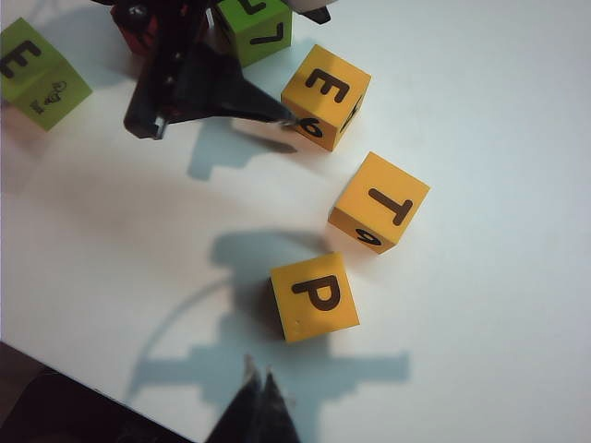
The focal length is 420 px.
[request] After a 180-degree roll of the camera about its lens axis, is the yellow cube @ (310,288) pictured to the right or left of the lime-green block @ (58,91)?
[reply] left
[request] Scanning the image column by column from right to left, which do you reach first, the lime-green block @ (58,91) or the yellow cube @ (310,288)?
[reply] the yellow cube
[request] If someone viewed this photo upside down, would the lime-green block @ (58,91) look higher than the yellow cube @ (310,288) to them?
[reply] no
